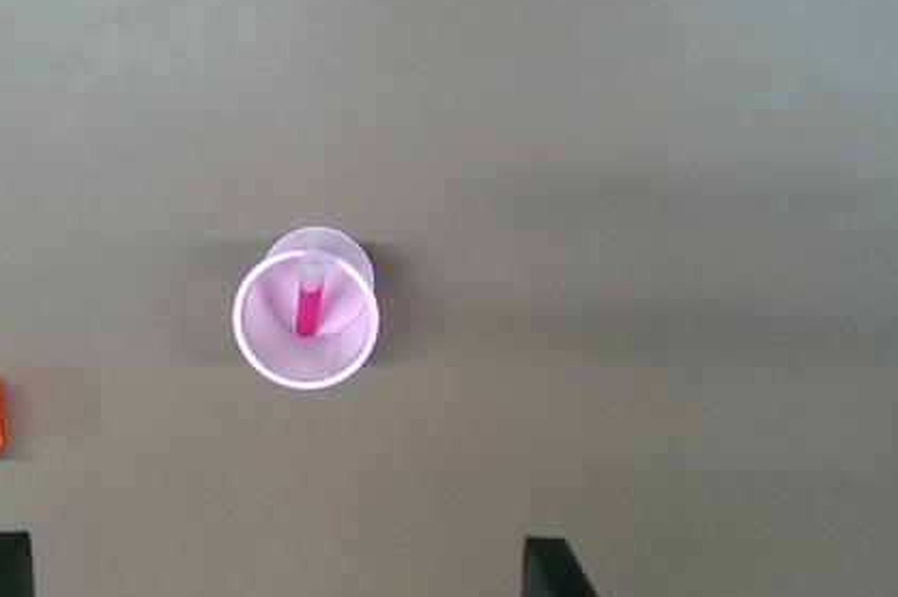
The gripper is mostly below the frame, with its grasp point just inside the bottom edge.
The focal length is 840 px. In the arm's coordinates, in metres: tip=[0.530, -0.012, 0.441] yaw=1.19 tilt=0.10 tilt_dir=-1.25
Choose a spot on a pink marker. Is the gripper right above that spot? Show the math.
Pink marker: pixel (310, 310)
Spot straight below the gripper: (359, 285)
Gap right in the picture ≈ -0.035 m
Gap up in the picture ≈ -0.024 m
Picture right, in the arm's axes = (cos(yaw), sin(yaw)) = (cos(1.19), sin(1.19)) = (0.372, 0.928)
Picture up, in the arm's axes = (-sin(yaw), cos(yaw)) = (-0.928, 0.372)
Move = gap right · picture right + gap up · picture up = -0.035 · (0.372, 0.928) + (-0.024) · (-0.928, 0.372) = (0.009, -0.041) m
Goal = tip + move = (0.530, -0.012) + (0.009, -0.041) = (0.539, -0.053) m
Length of the move = √(0.009² + (-0.041)²) = 0.042 m
Lined up (within 0.02 m)? 0.042 ≥ 0.02, so no
